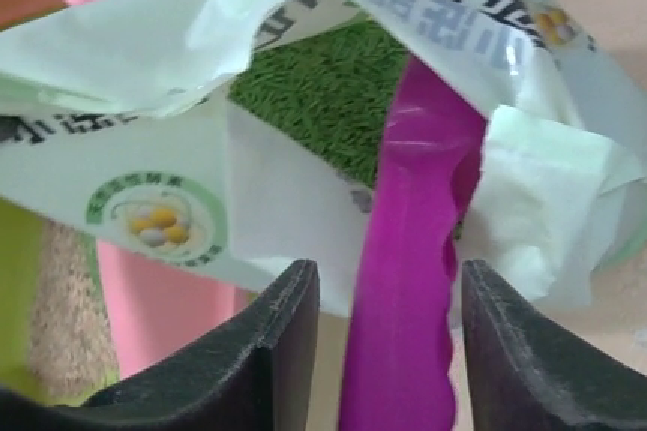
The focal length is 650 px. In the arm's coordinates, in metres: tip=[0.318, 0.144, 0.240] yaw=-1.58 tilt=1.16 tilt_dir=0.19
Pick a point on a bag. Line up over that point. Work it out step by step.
Bag: at (191, 180)
Where the gripper would land: (389, 274)
Offset right in the image ≈ -0.089 m
Offset up in the image ≈ 0.039 m
Image right, in the arm's axes = (cos(yaw), sin(yaw)) = (cos(-1.58), sin(-1.58)) = (-0.009, -1.000)
Image up, in the arm's axes = (-sin(yaw), cos(yaw)) = (1.000, -0.009)
Move = offset right × image right + offset up × image up = -0.089 × (-0.009, -1.000) + 0.039 × (1.000, -0.009) = (0.040, 0.089) m
Goal = tip + move = (0.318, 0.144) + (0.040, 0.089) = (0.358, 0.233) m
Distance to move = √(0.040² + 0.089²) = 0.098 m
Lined up before moving (within 0.02 m)? 0.098 ≥ 0.02, so no
